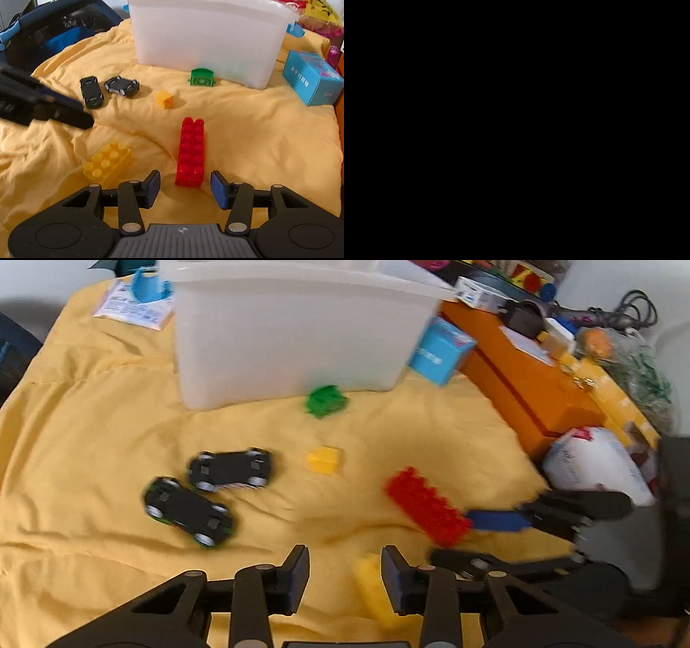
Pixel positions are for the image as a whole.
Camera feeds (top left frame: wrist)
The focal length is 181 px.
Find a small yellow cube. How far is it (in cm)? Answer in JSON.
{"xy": [165, 99], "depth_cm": 23.1}
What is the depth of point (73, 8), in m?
0.47
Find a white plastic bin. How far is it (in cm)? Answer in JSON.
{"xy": [207, 32], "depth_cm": 23.2}
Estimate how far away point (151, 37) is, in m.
0.27
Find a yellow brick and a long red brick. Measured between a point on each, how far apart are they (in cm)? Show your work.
Yellow brick: pixel (107, 162), depth ≈ 15.3 cm
Long red brick: pixel (192, 152), depth ≈ 16.9 cm
Gap in the image plane ≈ 7.8 cm
Depth gap = 16.9 - 15.3 = 1.6 cm
Straight-line distance = sqrt(gap in the image plane^2 + depth gap^2) = sqrt(7.8^2 + 1.6^2) = 8.0 cm
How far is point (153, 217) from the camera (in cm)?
14.4
